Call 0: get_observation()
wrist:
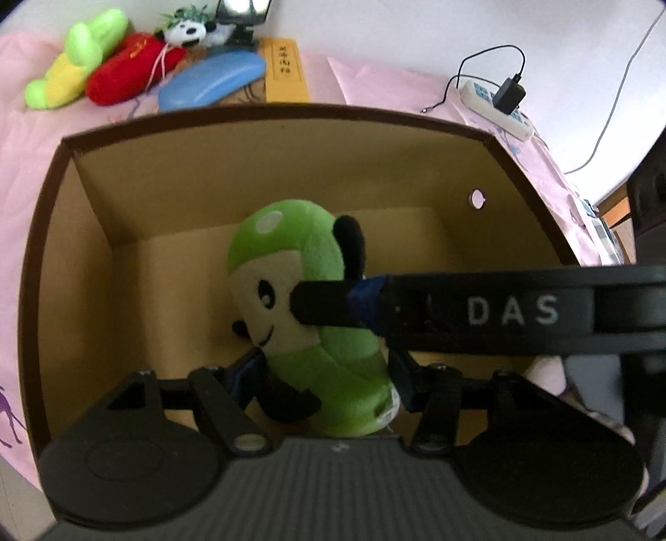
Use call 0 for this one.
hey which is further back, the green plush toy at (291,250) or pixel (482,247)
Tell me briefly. Pixel (482,247) is the farther one.
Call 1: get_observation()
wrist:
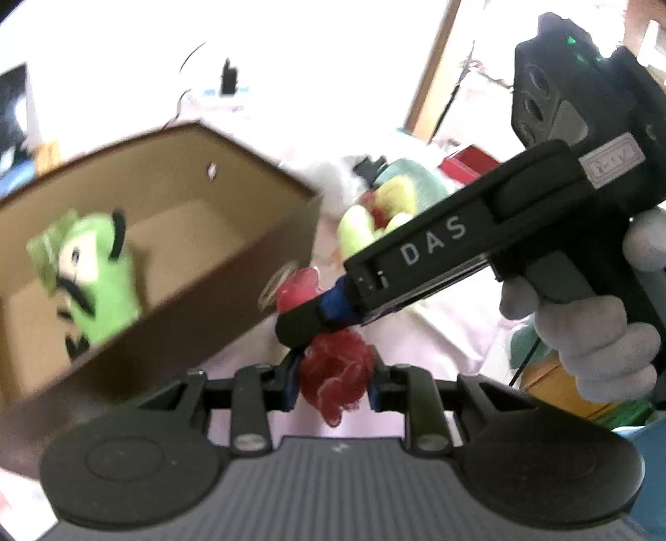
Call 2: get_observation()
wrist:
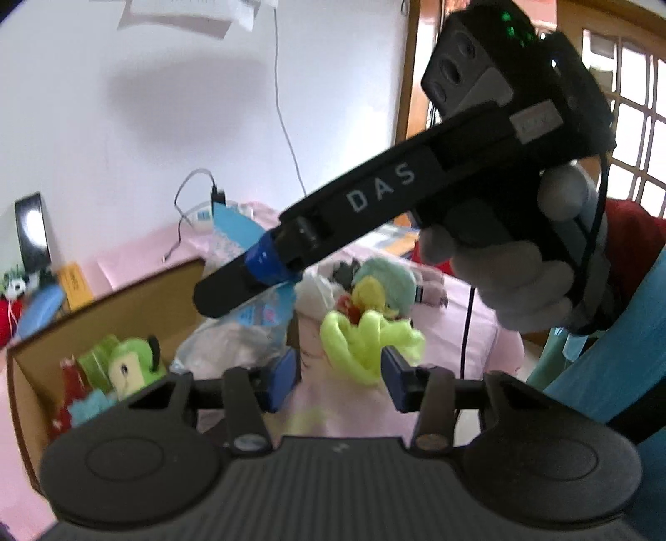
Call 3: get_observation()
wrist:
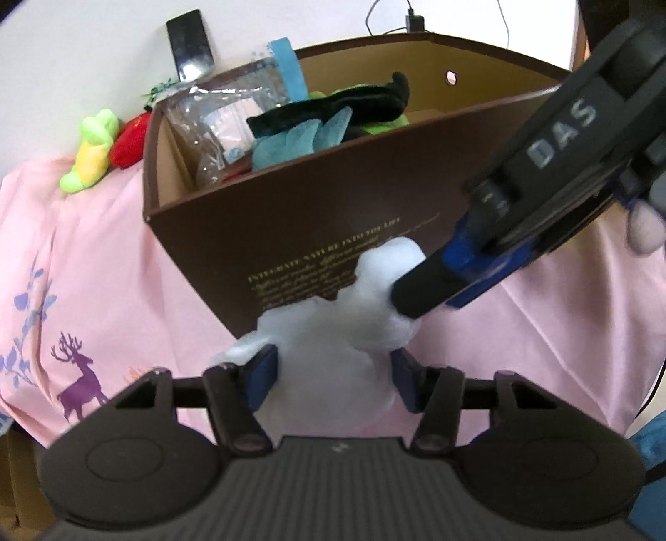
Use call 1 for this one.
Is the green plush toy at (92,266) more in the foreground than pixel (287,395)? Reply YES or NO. NO
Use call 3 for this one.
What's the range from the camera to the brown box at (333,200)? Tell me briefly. Looks like 11.5 centimetres.
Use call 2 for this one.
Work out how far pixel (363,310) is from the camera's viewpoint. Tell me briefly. Somewhere near 46.3 centimetres.
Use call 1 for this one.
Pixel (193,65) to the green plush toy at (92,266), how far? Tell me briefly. Looks like 60.9 centimetres.
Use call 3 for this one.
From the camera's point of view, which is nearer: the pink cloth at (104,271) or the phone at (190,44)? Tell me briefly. The pink cloth is closest.
